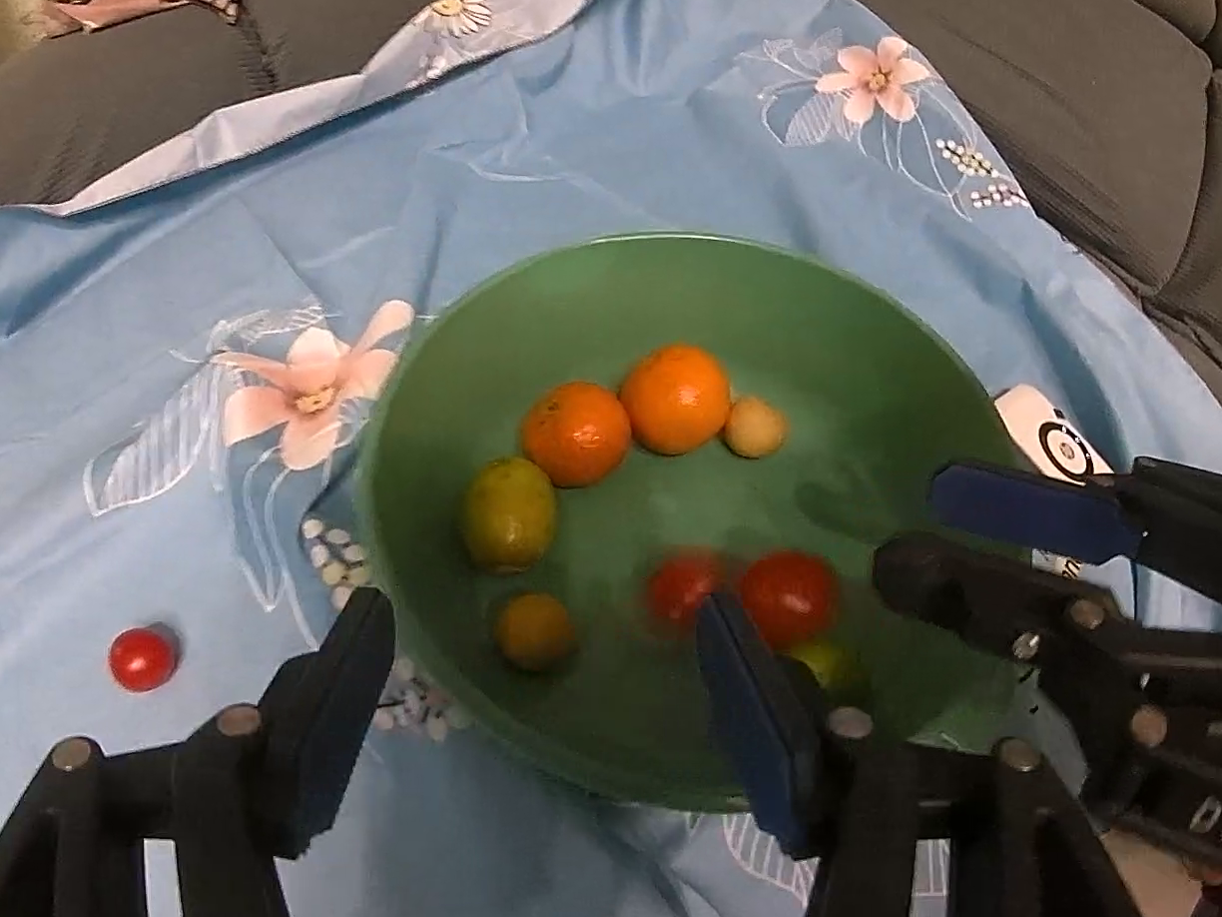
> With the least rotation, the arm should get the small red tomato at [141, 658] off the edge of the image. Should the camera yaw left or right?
right
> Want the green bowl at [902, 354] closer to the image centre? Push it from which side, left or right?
right
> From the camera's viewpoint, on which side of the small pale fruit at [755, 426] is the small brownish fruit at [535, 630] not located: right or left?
right
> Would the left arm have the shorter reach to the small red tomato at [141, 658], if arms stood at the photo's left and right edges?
yes
